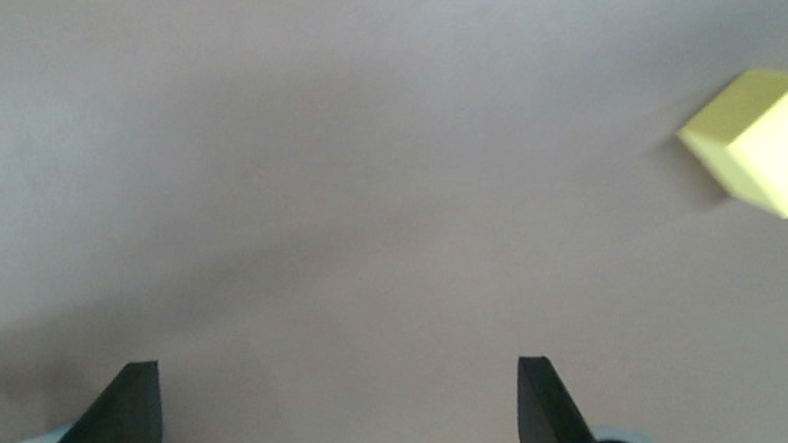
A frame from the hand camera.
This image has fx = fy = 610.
How far forward is the yellowish cube at 774,138, measured from the fingertips along where the gripper points, in centimetres? Format: JSON
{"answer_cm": 19}
Which way in the onboard image, up or down, gets the tool pointing at the yellowish cube at 774,138? Format: JSON
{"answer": "up"}
What lateral correction lines the TCP up with the yellowish cube at 774,138, in centimetres? Format: JSON Count right as positive.
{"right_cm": 24}
